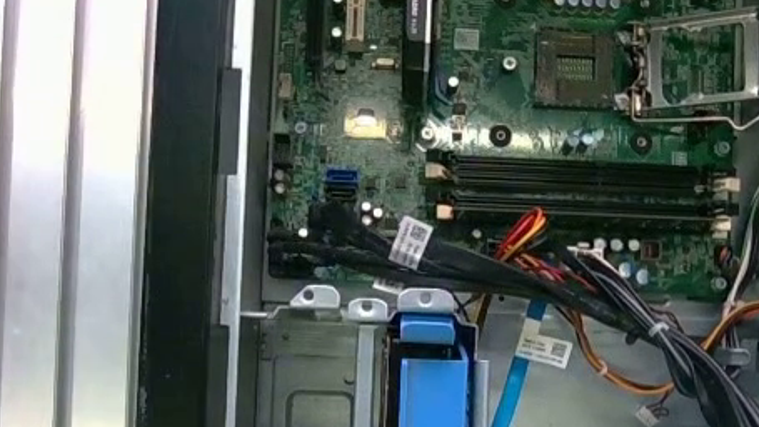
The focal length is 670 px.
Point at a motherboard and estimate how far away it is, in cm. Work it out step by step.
Location: (534, 85)
Edge pixels: (277, 80), (714, 99)
Apparent size = sqrt((714 - 277)^2 + (99 - 80)^2) = 437 px
Actual size ≈ 22.2 cm
Distance = focal length * actual size / apparent size = 670 * 22.2 / 437 = 34.0 cm
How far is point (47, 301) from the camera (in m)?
0.364
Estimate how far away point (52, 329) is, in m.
0.363
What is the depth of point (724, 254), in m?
0.335
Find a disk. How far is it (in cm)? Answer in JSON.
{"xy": [429, 391], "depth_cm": 20.5}
